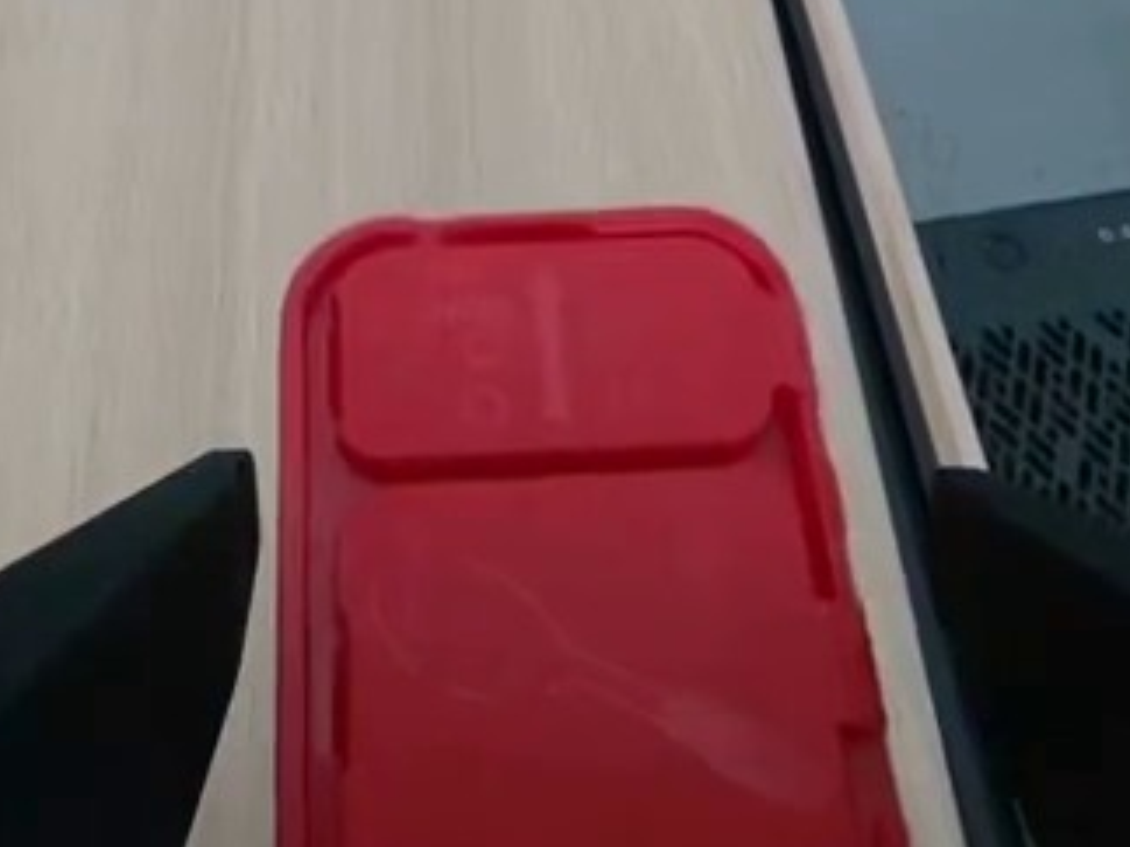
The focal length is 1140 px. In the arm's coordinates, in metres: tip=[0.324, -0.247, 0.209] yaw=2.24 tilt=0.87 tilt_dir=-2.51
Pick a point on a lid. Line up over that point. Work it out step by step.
Lid: at (582, 761)
Spot straight below the gripper: (601, 510)
Gap right in the picture ≈ -0.005 m
Gap up in the picture ≈ -0.025 m
Picture right, in the arm's axes = (cos(yaw), sin(yaw)) = (cos(2.24), sin(2.24)) = (-0.620, 0.784)
Picture up, in the arm's axes = (-sin(yaw), cos(yaw)) = (-0.784, -0.620)
Move = gap right * picture right + gap up * picture up = -0.005 * (-0.620, 0.784) + (-0.025) * (-0.784, -0.620) = (0.023, 0.012) m
Goal = tip + move = (0.324, -0.247) + (0.023, 0.012) = (0.347, -0.235) m
Distance to move = sqrt(0.023^2 + 0.012^2) = 0.026 m
Lined up before the move (within 0.02 m)? 0.026 >= 0.02, so no
